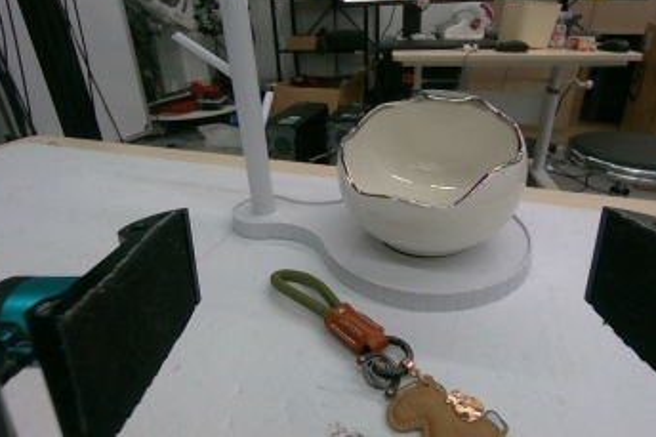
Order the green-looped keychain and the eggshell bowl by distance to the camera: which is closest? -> The green-looped keychain
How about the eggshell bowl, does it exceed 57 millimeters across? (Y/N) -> Y
